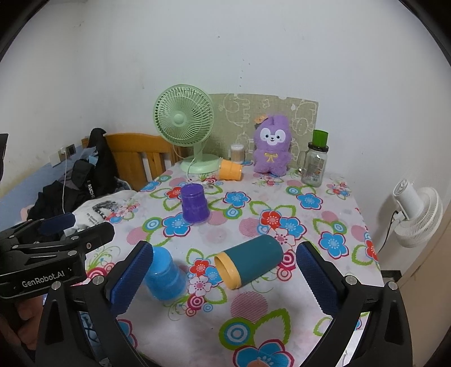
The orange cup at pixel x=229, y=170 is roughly 7.0 cm across.
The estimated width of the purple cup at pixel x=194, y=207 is 5.9 cm.
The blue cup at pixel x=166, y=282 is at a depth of 22.1 cm.
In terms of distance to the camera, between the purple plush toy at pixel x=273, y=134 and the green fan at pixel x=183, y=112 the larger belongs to the purple plush toy.
